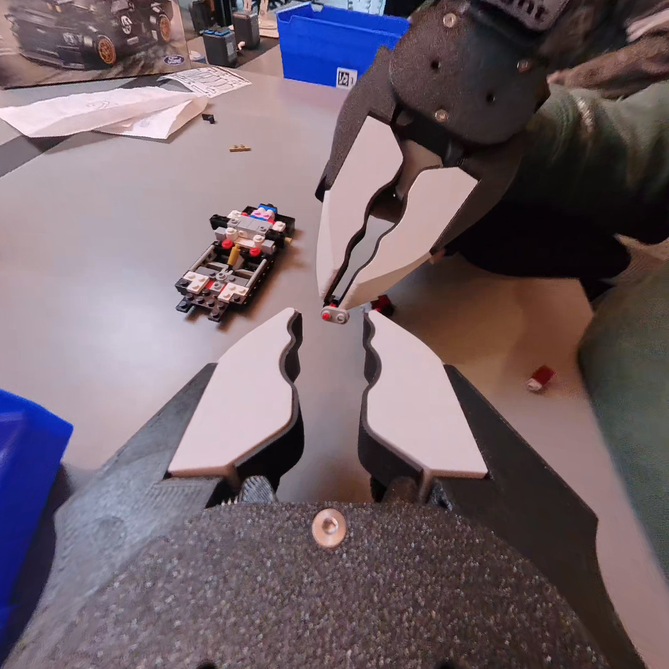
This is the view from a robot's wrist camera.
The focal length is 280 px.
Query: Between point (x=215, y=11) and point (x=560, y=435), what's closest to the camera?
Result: It looks like point (x=560, y=435) is nearer.
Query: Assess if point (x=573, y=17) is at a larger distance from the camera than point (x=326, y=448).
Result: yes
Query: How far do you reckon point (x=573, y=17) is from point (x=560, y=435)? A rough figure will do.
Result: 103 cm or so.
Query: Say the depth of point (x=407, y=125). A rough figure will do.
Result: Around 14 cm.
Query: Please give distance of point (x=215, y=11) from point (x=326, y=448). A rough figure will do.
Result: ~451 cm
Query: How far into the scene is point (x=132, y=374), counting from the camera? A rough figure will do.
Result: I'd say 17 cm.
